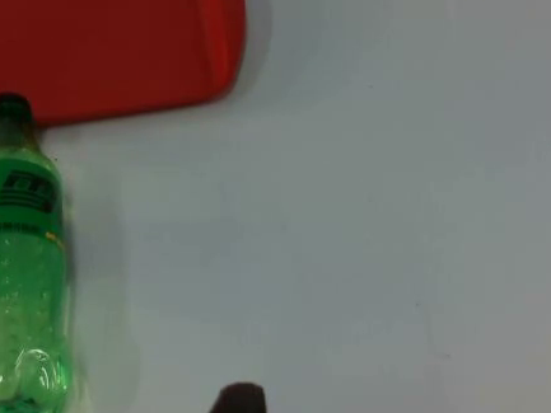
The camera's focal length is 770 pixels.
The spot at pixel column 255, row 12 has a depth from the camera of 66.1 cm.
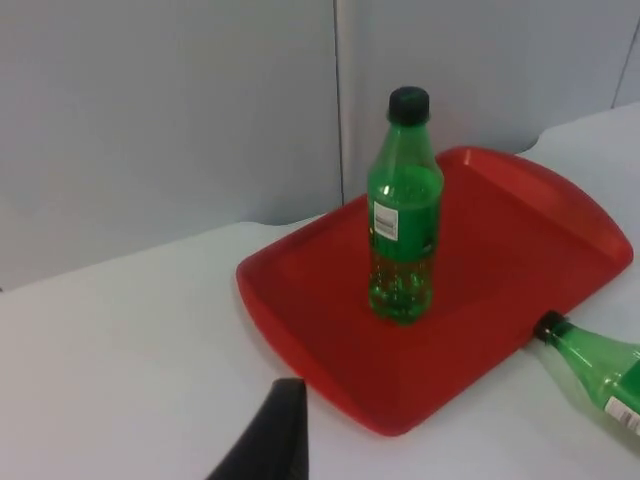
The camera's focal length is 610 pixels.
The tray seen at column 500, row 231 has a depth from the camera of 68.5 cm.
